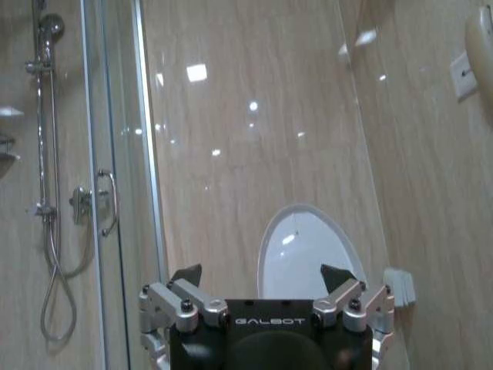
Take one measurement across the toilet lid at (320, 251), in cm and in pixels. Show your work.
True size ≈ 34.8 cm
Opposite edges: (260, 251), (355, 251)
Size in the image = 355 − 260 = 95 px
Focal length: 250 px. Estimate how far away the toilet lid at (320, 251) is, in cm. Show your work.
Depth = focal length × true size / size in the image = 250 × 34.8 / 95 = 91.6 cm
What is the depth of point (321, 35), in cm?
136.2
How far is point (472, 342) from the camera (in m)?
0.812
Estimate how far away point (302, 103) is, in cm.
131.8
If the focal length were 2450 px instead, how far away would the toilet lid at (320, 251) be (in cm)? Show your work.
Depth = focal length × true size / size in the image = 2450 × 34.8 / 95 = 897.5 cm
